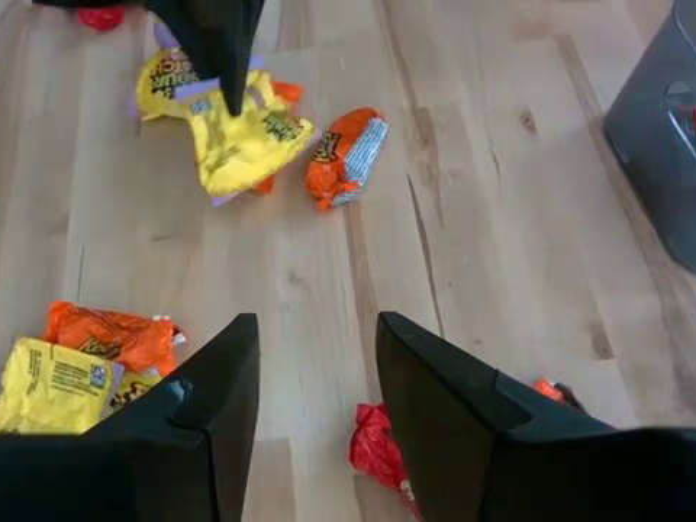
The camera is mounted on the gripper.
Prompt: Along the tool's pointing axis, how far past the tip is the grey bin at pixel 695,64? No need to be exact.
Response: 14cm.

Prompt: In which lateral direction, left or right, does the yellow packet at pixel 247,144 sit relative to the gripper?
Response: Left.

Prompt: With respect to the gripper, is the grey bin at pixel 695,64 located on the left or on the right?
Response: Right.

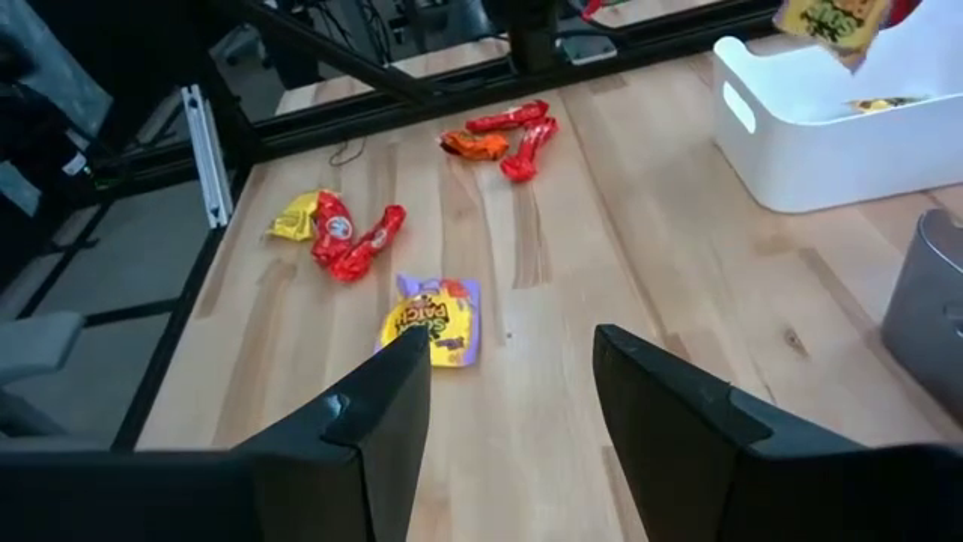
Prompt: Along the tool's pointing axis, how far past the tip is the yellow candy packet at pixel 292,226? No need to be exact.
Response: 35cm.

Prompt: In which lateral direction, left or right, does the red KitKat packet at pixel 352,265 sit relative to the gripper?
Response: Left.

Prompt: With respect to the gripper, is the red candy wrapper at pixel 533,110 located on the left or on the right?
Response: Right.

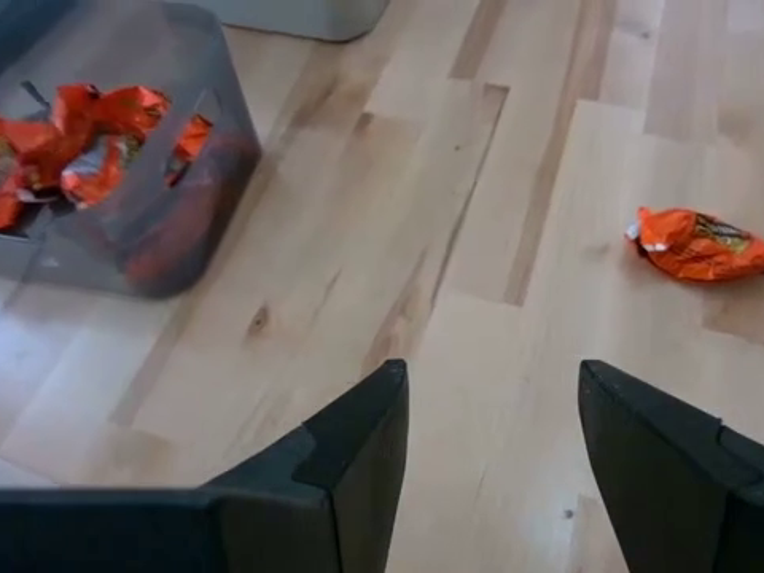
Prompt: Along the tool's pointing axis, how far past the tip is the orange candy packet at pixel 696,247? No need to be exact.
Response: 15cm.

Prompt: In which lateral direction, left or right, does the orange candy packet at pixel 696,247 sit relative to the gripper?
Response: Right.

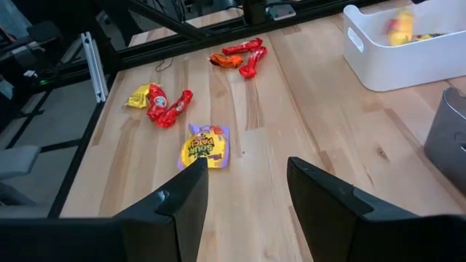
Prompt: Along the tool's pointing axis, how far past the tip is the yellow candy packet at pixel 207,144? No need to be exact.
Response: 22cm.

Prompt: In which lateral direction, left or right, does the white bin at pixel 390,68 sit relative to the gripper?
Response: Right.

